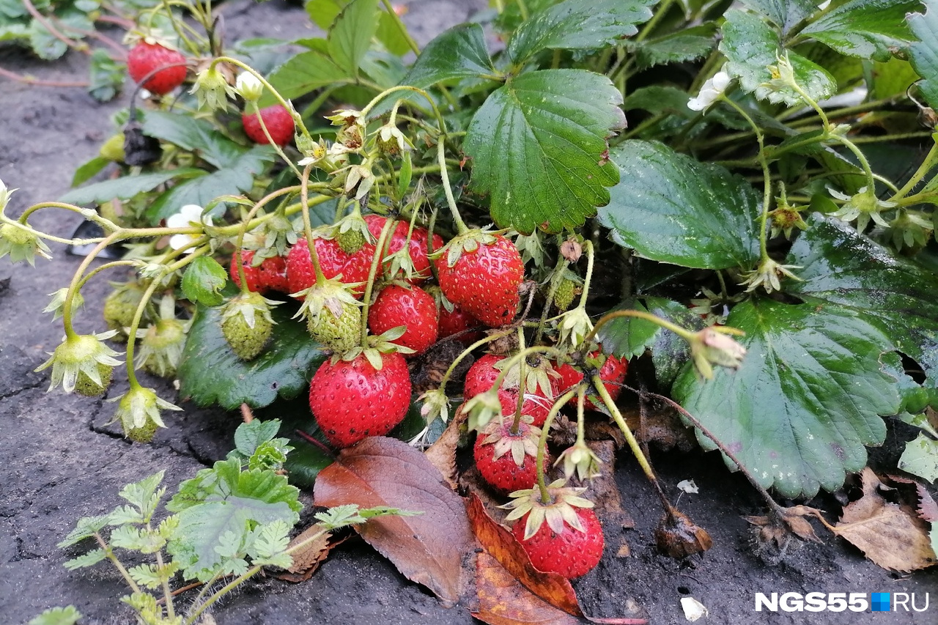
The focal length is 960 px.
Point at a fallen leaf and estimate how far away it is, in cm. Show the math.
Pixel: (405, 491)
Opposite edges: (347, 450), (465, 581)
Apparent span = √((465 − 347)² + (581 − 450)²) = 176 px
Actual span ≈ 4.5 cm
Distance = focal length × actual span / apparent span = 960 × 4.5 / 176 = 24.5 cm
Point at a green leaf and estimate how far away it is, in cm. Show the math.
Pixel: (796, 395)
Opposite edges: (699, 433), (881, 368)
Apparent span = √((881 − 699)² + (433 − 368)²) = 193 px
Actual span ≈ 5.1 cm
Distance = focal length × actual span / apparent span = 960 × 5.1 / 193 = 25.4 cm
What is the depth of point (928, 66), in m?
0.261
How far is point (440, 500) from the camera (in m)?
0.244
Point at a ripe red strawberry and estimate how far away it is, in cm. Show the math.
Pixel: (359, 398)
Opposite edges: (314, 416), (409, 378)
Apparent span = √((409 − 314)² + (416 − 378)²) = 102 px
Actual span ≈ 2.7 cm
Distance = focal length × actual span / apparent span = 960 × 2.7 / 102 = 25.4 cm
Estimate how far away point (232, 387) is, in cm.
27.0
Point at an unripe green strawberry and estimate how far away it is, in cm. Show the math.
Pixel: (247, 324)
Opposite edges: (246, 360), (248, 291)
Apparent span = √((248 − 246)² + (360 − 291)²) = 69 px
Actual span ≈ 1.9 cm
Distance = focal length × actual span / apparent span = 960 × 1.9 / 69 = 26.4 cm
